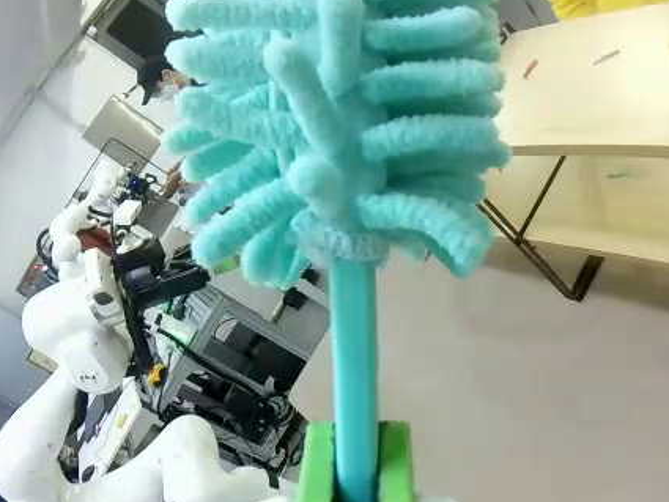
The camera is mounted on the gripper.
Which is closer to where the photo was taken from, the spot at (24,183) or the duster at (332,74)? The duster at (332,74).
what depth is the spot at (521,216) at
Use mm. 754 millimeters.
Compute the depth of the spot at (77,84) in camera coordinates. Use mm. 5817 millimeters.
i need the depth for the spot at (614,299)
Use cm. 73.5 centimeters.
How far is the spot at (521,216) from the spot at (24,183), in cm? 625.3 centimeters.
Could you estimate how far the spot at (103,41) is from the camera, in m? 5.855 meters.
